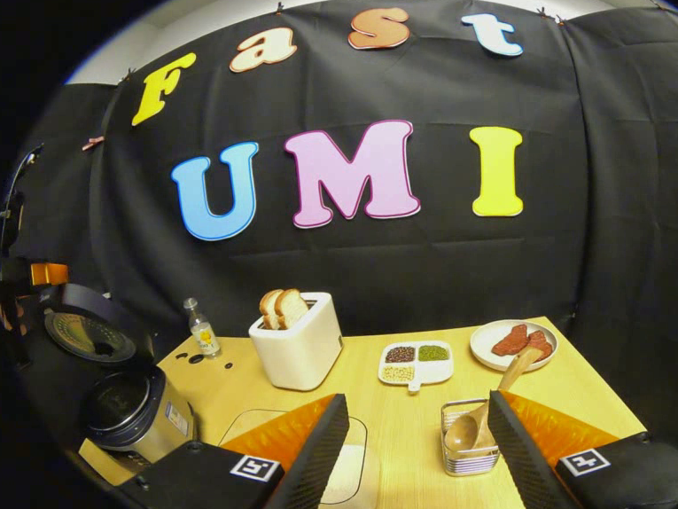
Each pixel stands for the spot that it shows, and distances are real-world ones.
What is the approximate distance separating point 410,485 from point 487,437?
0.464 ft

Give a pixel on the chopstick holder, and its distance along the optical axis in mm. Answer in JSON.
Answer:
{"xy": [468, 453], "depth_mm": 230}

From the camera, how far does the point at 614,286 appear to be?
22.89 inches

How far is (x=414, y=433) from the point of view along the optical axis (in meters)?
0.360

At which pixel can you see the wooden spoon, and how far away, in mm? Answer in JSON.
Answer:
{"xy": [478, 417], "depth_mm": 269}

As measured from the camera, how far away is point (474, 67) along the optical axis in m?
0.644

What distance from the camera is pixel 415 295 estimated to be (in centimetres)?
80.3

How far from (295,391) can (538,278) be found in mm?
826

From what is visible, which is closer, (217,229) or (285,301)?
(285,301)

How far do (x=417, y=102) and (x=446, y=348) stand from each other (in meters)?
0.761

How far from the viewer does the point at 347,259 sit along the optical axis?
0.802 meters

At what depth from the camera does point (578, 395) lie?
11.92 inches

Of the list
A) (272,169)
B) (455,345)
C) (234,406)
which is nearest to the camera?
(234,406)

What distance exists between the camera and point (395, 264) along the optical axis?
2.588ft

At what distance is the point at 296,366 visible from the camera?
1.697ft

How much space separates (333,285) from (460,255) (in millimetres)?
384

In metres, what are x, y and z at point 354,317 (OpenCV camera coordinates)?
(0.041, 0.213, 0.837)

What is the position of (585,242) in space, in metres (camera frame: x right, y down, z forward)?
(0.851, -0.066, 0.715)

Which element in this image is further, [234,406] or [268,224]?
[268,224]
